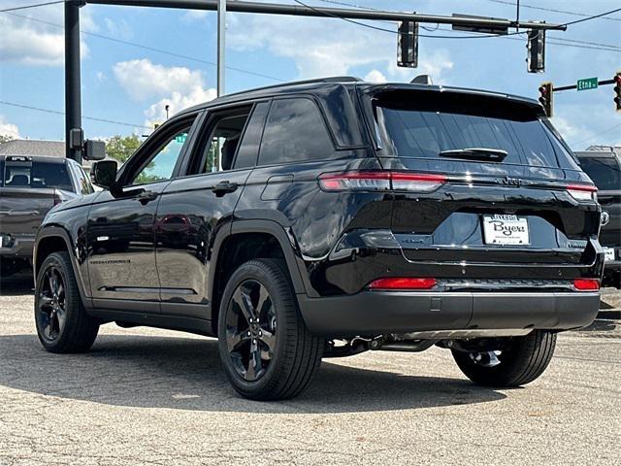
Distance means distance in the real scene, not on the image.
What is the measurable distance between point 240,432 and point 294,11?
1845cm

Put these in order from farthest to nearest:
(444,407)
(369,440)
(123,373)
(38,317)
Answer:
(38,317) → (123,373) → (444,407) → (369,440)

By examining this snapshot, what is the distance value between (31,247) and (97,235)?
21.5 ft

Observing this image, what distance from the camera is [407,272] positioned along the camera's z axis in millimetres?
5633

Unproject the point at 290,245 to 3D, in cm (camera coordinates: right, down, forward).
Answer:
(-11, 7, 592)

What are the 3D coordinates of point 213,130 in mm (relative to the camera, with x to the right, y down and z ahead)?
(-655, -694, 7262)

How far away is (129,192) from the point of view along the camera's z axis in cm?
778

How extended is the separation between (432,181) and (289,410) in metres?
1.49

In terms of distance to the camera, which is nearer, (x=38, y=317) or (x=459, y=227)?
(x=459, y=227)

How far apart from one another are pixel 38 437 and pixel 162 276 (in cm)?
216

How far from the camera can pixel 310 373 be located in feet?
19.7

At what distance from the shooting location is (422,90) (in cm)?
610

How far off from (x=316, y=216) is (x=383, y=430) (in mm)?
1199

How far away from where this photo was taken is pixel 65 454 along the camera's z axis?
4.79 metres

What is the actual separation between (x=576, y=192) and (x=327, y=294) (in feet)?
5.60

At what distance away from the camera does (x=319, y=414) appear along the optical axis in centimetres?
584

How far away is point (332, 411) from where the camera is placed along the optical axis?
5.95 meters

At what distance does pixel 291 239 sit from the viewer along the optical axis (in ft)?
19.4

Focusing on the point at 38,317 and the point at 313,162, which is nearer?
the point at 313,162

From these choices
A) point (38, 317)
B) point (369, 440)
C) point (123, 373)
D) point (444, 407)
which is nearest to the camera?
point (369, 440)

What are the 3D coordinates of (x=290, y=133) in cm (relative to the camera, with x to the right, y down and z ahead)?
(-12, -60, 641)

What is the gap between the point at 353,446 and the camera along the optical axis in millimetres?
4984
